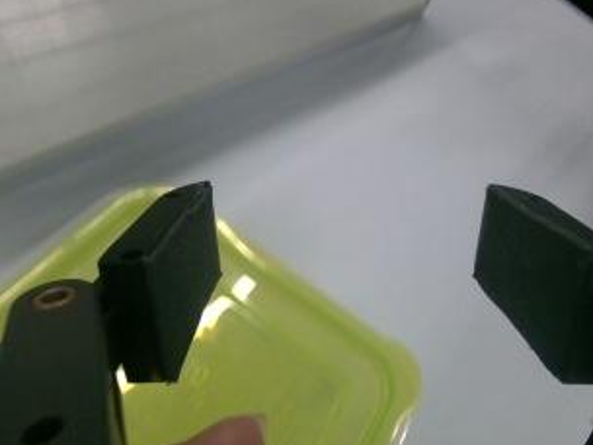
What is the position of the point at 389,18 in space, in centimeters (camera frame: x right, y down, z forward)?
(8.0, -17.6, 36.0)

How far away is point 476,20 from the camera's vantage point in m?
0.413

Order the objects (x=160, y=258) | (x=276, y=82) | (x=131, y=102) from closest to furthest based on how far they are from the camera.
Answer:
1. (x=160, y=258)
2. (x=131, y=102)
3. (x=276, y=82)

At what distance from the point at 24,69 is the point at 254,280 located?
0.184m

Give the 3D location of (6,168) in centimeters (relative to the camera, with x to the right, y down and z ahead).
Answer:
(-14.8, -2.7, 22.4)

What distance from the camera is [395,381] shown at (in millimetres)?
220

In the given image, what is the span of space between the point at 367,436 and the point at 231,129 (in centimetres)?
19.9

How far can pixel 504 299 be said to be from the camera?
9.4 centimetres

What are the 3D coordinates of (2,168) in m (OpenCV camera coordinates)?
(-0.149, -0.027, 0.223)

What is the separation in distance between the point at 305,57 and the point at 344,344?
0.711 feet

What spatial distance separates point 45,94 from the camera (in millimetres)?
250

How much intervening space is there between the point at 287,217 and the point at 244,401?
106 millimetres

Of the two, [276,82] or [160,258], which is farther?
[276,82]

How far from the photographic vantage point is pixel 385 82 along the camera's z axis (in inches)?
13.30

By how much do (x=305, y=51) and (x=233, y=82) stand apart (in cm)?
6.6

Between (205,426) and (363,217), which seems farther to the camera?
(363,217)

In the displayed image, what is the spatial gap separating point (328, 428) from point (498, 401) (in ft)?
0.323

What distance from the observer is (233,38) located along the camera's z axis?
30.6 cm

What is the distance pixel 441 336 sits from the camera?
239 mm

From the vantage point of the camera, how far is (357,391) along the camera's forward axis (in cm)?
21.4

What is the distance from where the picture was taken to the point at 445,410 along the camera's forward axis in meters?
0.217

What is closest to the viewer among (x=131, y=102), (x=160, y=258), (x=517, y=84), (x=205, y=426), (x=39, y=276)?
(x=160, y=258)
